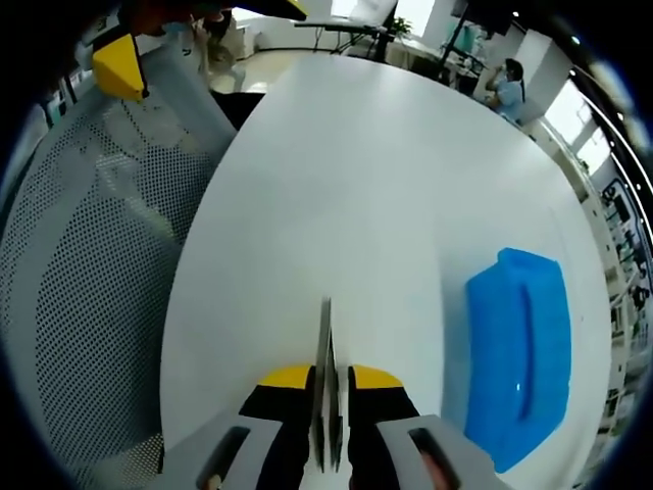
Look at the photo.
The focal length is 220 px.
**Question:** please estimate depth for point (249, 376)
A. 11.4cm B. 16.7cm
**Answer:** A. 11.4cm

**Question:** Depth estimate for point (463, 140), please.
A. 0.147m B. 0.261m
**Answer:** B. 0.261m

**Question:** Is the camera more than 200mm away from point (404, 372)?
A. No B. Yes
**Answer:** A. No

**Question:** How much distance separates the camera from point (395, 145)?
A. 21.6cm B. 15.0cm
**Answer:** A. 21.6cm

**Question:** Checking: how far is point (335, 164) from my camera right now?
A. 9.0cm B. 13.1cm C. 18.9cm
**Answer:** C. 18.9cm

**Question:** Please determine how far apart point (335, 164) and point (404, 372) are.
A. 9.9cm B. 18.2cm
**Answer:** B. 18.2cm

